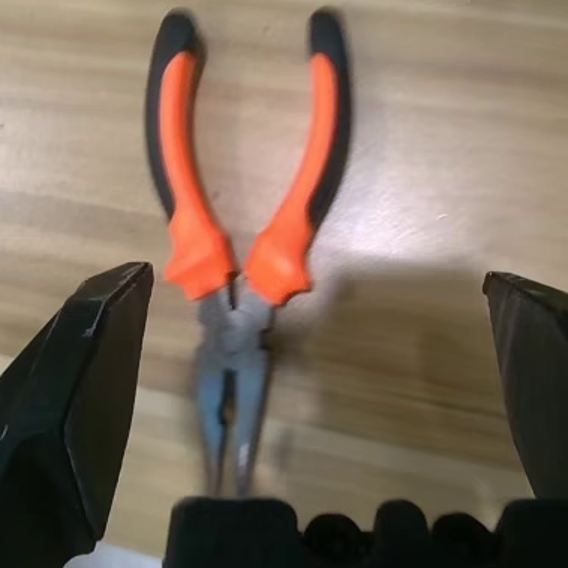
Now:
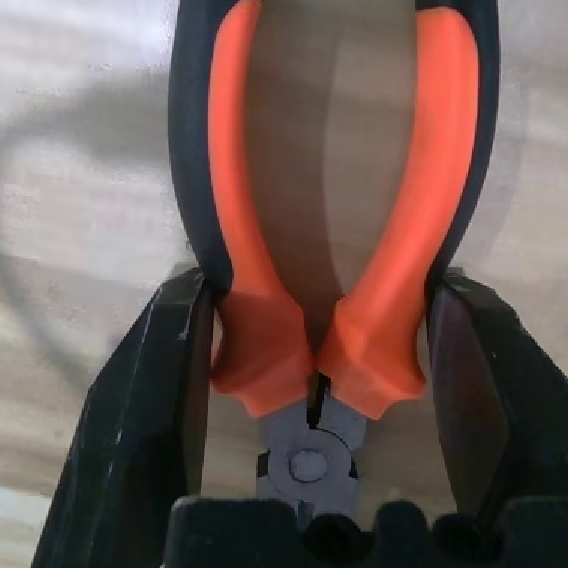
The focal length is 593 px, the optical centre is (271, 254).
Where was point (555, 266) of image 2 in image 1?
[442, 187]
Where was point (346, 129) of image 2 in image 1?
[303, 119]
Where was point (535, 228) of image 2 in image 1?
[425, 164]
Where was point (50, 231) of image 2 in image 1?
[130, 190]
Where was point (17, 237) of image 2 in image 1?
[111, 195]
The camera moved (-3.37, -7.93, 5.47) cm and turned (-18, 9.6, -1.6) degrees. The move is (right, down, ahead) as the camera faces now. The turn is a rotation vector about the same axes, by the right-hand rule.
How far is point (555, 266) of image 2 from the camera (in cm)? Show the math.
Match in image 1: (442, 187)
Lens distortion: small
Corrected for the turn = (442, 187) rotated by (18, -9.6, 1.6) degrees = (352, -6)
Parallax in y = -6 - 266 = -272 px
Pixels from centre = -6 - 254 = -260 px
Depth = (focal length * move down - pixels from centre * move ahead) / parallax = (593 * (-7.93) - (-260) * 5.47) / (-272) = (-4702.49 - (-1422.2)) / (-272) = -3280.29 / (-272) = 12.1 cm
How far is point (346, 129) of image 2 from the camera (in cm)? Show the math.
Match in image 1: (303, 119)
Lens distortion: small
Corrected for the turn = (303, 119) rotated by (18, -9.6, 1.6) degrees = (207, -102)
Parallax in y = -102 - 129 = -231 px
Pixels from centre = -102 - 254 = -356 px
Depth = (focal length * move down - pixels from centre * move ahead) / parallax = (593 * (-7.93) - (-356) * 5.47) / (-231) = (-4702.49 - (-1947.32)) / (-231) = -2755.17 / (-231) = 11.9 cm
